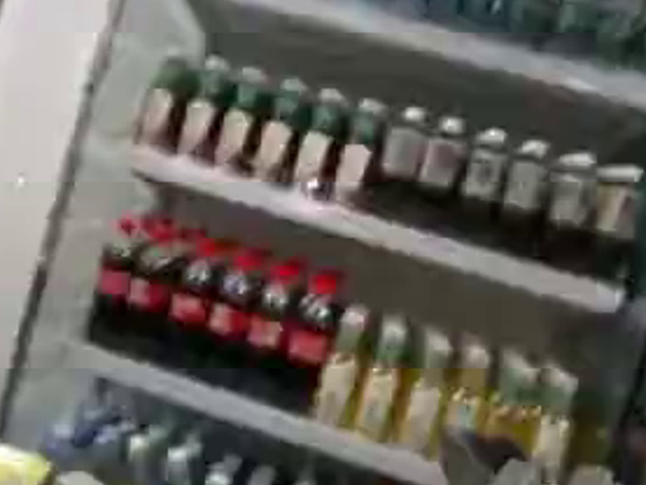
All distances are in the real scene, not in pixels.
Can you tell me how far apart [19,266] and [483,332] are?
1162mm

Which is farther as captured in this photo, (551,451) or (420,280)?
(420,280)

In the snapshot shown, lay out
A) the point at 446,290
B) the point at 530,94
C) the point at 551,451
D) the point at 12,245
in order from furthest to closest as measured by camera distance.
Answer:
1. the point at 12,245
2. the point at 446,290
3. the point at 530,94
4. the point at 551,451

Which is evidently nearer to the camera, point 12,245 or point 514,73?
point 514,73

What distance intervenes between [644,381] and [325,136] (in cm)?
63.7

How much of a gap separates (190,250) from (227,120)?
0.781 feet

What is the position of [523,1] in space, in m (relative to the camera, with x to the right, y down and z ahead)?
(0.333, -0.403, 1.345)

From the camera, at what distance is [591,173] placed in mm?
1305

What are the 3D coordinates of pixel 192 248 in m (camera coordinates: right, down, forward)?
(-0.236, 0.011, 1.374)

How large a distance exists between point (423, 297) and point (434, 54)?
0.525 metres

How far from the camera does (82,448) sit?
1.319m

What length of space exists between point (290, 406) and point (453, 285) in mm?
508

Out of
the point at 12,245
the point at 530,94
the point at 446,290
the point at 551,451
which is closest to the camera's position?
the point at 551,451

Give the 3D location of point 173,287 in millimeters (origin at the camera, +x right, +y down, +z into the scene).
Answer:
(-263, 80, 1334)

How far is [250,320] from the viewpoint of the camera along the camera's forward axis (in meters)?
1.311

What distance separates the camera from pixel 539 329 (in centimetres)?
162.2

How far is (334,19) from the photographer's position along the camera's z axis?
1.335 m

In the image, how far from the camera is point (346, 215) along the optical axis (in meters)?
1.302

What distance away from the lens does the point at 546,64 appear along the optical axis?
1.334m

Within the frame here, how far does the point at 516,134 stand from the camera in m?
1.629

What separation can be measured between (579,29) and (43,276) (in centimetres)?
98.3

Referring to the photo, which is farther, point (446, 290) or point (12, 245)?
point (12, 245)

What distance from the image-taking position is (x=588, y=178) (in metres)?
1.303
